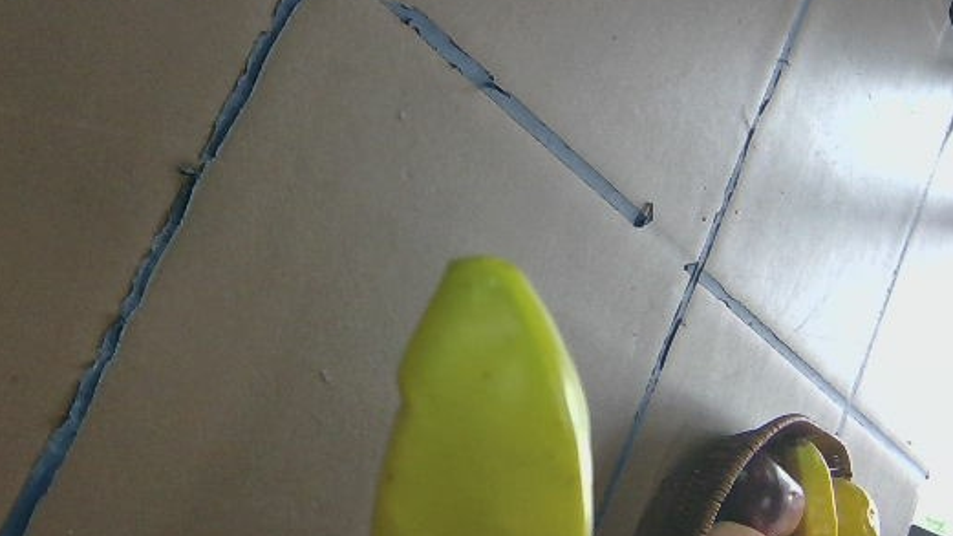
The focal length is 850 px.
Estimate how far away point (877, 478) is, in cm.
98.7
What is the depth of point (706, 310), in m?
0.630
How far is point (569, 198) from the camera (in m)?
0.494
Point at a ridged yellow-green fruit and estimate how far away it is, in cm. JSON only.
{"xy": [485, 489], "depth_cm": 12.1}
